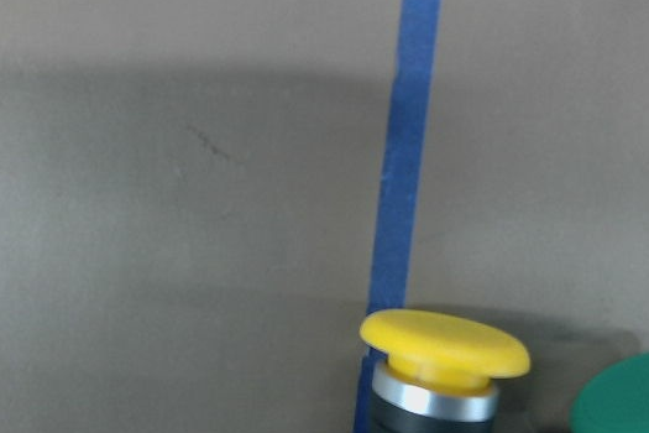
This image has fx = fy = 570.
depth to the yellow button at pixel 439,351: 4.9 in
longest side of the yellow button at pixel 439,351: 1.5 in
